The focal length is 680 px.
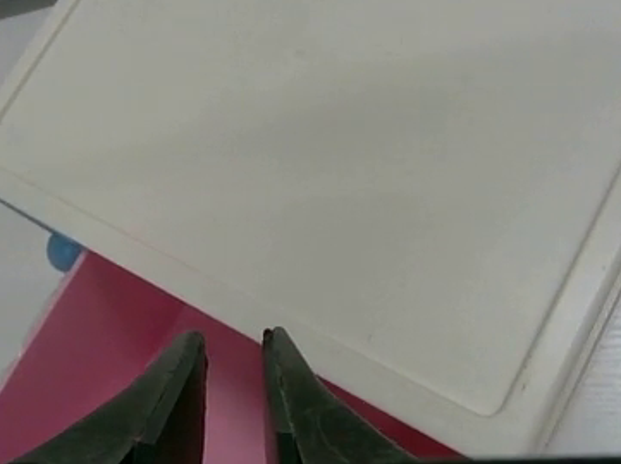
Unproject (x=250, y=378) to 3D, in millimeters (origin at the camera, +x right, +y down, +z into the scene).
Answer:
(-24, 59, 269)

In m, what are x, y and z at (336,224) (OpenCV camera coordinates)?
(0.007, -0.002, 0.195)

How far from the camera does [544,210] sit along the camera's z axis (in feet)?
0.584

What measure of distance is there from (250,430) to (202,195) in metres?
0.102

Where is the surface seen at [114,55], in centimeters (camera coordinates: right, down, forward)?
(-7.3, -6.5, 24.9)

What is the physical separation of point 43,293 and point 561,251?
337 mm

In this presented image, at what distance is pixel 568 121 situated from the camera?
0.186 m

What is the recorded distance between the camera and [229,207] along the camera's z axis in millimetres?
208

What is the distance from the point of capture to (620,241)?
16.9cm

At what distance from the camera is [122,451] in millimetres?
80

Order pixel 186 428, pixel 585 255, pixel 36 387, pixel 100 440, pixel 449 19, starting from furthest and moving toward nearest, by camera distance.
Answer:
pixel 36 387, pixel 449 19, pixel 585 255, pixel 186 428, pixel 100 440

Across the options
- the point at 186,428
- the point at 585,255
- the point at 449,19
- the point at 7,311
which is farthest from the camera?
the point at 7,311

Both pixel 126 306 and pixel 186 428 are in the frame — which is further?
pixel 126 306

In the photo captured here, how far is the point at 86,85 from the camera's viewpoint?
248 millimetres

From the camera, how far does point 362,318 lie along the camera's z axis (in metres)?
0.181

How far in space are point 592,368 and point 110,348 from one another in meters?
0.210

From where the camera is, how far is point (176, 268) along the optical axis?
0.205m

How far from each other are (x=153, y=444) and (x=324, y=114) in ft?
0.477

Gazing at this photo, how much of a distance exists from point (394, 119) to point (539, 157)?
0.138 ft

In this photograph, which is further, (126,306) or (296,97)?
(126,306)

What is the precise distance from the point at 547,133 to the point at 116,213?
133 mm

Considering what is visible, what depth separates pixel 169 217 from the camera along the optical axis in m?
0.213

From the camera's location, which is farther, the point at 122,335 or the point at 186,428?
the point at 122,335
